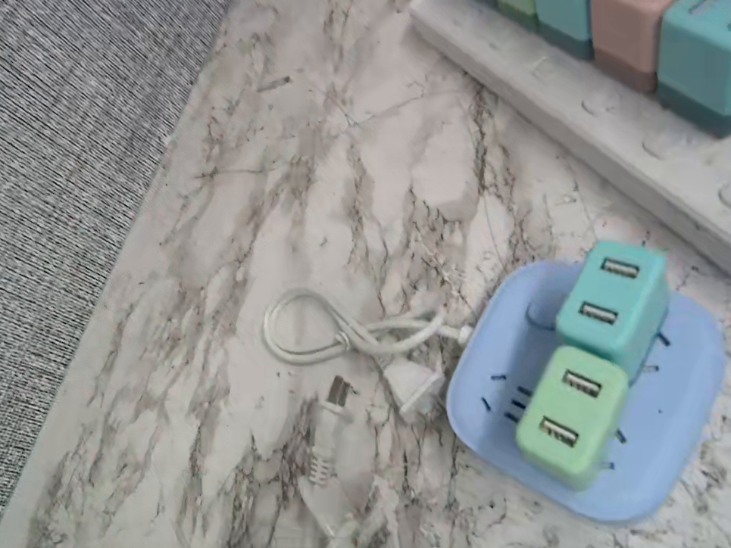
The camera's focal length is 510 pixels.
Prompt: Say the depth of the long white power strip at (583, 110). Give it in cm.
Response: 29 cm

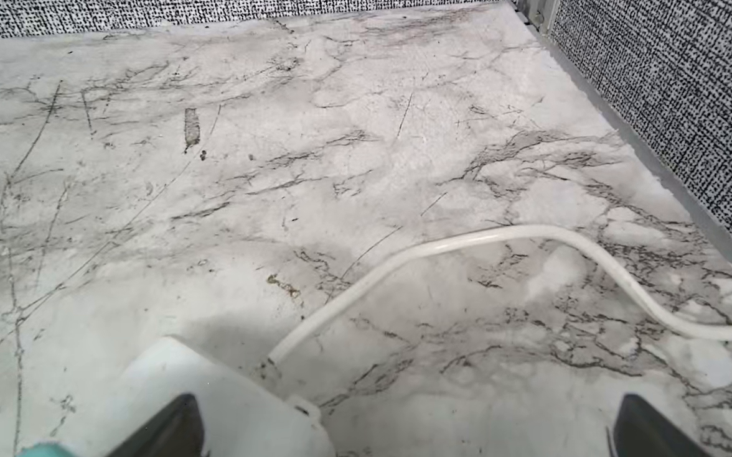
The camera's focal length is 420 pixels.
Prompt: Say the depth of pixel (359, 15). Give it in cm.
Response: 40 cm

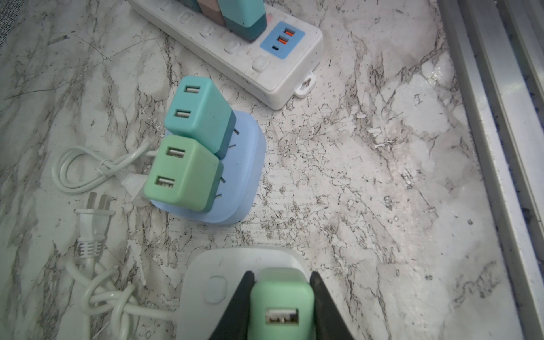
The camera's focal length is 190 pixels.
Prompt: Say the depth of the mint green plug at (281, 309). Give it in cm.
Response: 7 cm

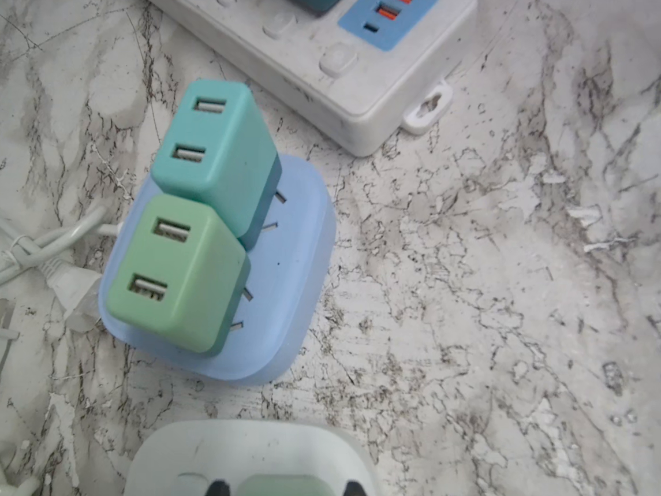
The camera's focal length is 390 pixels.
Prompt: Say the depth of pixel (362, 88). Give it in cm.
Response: 18 cm

